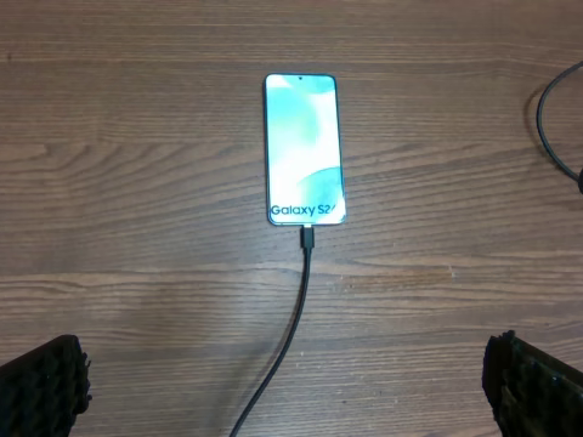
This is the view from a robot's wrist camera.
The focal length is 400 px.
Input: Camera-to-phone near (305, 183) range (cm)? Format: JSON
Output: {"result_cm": 38.8}
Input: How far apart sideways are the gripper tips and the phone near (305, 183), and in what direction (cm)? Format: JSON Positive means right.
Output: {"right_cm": 2.7}
